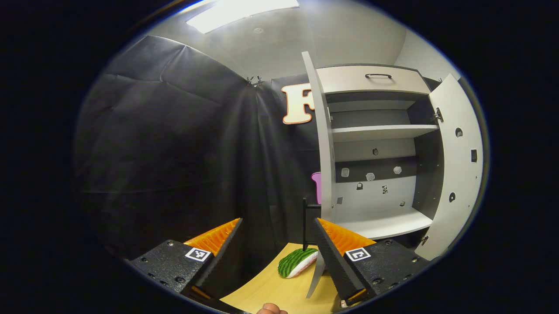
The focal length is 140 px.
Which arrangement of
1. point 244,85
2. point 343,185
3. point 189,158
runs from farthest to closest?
point 244,85 > point 343,185 > point 189,158

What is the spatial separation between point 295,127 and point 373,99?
486 millimetres

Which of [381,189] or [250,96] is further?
[250,96]

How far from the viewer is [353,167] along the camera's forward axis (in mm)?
597

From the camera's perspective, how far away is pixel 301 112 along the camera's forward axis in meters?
0.830

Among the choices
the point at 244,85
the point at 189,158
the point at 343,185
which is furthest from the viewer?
the point at 244,85

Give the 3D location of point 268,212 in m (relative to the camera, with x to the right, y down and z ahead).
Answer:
(-0.073, 0.425, 0.883)

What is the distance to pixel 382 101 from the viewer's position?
418 mm

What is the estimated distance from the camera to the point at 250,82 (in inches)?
36.95

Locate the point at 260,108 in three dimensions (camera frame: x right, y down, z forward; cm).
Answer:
(-13.6, -40.0, 93.8)

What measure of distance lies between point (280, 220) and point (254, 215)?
0.637 ft

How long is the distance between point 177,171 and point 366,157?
78.1cm

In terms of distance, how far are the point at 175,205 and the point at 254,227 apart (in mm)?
510

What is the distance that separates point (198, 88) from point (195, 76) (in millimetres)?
76

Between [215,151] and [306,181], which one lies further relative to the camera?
[306,181]

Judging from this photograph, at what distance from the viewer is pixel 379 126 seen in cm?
35.1

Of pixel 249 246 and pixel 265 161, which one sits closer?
pixel 249 246

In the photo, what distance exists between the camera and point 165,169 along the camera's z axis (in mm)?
337

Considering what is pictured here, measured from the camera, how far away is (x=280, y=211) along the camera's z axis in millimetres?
841

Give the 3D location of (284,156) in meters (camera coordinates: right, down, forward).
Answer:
(0.032, -0.006, 0.841)

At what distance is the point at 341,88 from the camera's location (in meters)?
0.386

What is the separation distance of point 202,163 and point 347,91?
2.010 feet

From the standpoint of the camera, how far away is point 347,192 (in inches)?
23.73
